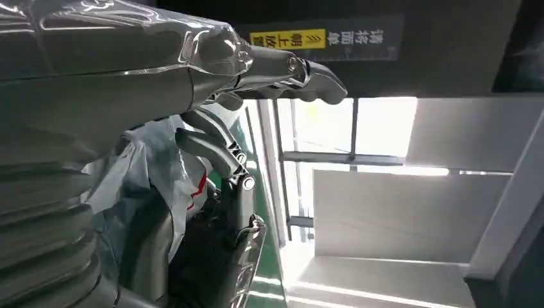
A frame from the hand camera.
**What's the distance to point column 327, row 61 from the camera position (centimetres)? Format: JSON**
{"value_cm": 35}

